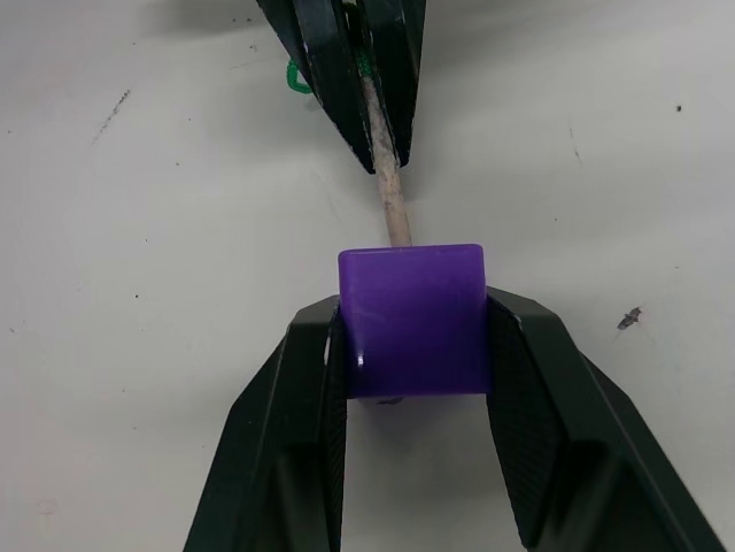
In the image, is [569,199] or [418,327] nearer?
[418,327]

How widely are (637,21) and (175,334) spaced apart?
0.156 meters

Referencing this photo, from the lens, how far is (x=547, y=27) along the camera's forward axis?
13.1cm

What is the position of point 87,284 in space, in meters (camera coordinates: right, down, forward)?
(-0.072, 0.003, 0.115)

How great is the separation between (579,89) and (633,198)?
0.035 meters

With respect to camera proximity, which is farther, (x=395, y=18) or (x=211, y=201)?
(x=211, y=201)

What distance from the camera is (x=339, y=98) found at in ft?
0.303

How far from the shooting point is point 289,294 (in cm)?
11.2

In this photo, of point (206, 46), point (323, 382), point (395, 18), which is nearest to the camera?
point (323, 382)

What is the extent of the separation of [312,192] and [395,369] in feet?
0.188

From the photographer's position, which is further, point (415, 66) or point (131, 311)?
point (131, 311)

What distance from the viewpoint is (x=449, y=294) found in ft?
0.276

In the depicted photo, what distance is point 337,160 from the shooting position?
0.122m

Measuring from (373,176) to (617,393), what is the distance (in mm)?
78

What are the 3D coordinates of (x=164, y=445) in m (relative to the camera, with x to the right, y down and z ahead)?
(-0.047, 0.040, 0.104)

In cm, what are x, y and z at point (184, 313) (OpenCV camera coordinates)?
(-4.6, 1.0, 11.2)

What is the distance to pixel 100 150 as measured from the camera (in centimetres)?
12.7

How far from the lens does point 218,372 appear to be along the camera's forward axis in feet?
0.353

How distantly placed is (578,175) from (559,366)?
0.071 meters

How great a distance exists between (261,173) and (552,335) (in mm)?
86

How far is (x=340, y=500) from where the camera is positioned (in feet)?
0.246

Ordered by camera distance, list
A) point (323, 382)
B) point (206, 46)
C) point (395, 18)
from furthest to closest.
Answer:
point (206, 46)
point (395, 18)
point (323, 382)

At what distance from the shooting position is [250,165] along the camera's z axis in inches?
4.84
